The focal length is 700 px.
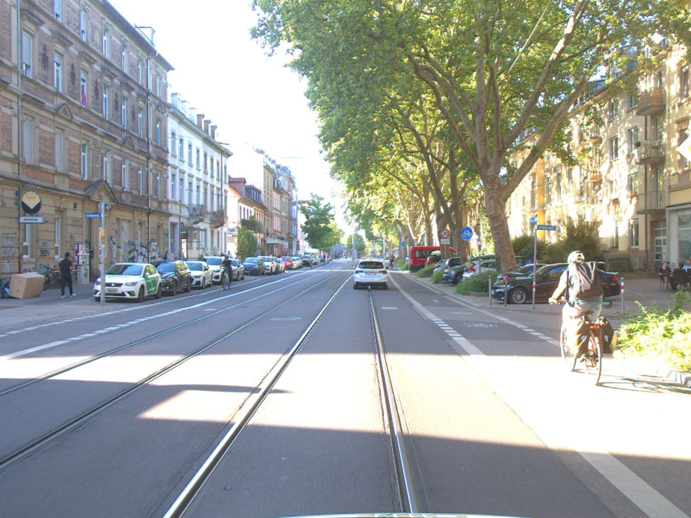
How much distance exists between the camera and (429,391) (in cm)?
804

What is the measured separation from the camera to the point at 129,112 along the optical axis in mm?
45144

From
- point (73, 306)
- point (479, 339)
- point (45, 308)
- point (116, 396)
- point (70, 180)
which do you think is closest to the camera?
point (116, 396)

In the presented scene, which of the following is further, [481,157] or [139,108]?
[139,108]

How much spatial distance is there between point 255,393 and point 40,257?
2784 cm

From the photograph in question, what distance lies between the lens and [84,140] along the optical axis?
3802cm

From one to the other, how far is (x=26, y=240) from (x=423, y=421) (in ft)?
97.7

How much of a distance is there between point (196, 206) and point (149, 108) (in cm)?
1540

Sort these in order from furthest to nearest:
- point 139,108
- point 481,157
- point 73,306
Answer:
point 139,108, point 481,157, point 73,306

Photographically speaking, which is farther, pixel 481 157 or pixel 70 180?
pixel 70 180

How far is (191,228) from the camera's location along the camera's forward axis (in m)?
56.9

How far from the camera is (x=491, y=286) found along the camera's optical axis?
30.3m

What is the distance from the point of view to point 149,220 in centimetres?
4897

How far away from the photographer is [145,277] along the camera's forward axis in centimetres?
2794

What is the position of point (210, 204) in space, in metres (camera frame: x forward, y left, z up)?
(69.08, 13.25, 5.13)

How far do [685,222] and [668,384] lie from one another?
30.8m

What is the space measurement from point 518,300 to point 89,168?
82.5 feet

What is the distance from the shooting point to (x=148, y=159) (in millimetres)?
49029

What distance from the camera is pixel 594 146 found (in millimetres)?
50690

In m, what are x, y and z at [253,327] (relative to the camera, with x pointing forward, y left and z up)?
(15.89, 2.07, -1.48)

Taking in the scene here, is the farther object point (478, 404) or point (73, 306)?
point (73, 306)

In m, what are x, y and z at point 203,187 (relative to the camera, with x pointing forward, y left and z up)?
(66.14, 13.35, 6.43)

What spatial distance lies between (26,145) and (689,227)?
3290 cm
